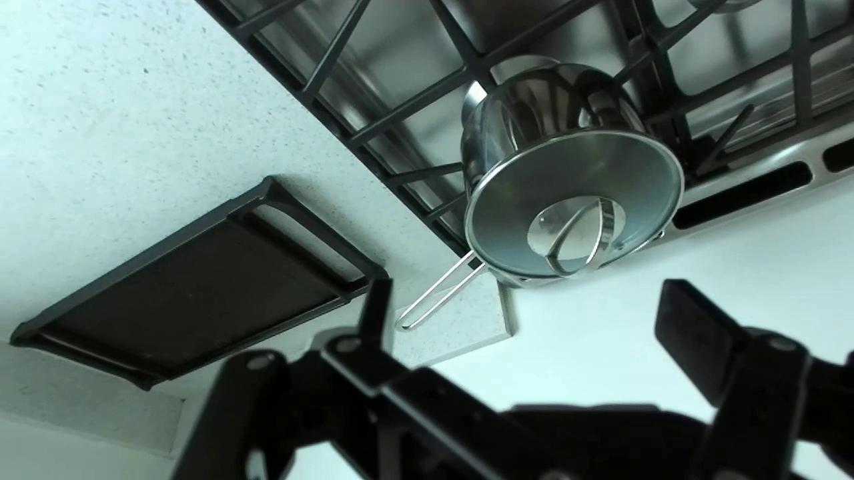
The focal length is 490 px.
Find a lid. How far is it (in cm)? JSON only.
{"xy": [574, 202], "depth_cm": 37.3}
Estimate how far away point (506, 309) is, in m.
0.67
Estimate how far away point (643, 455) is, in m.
0.08
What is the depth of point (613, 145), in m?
0.34
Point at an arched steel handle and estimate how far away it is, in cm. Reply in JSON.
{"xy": [600, 204], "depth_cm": 36.6}
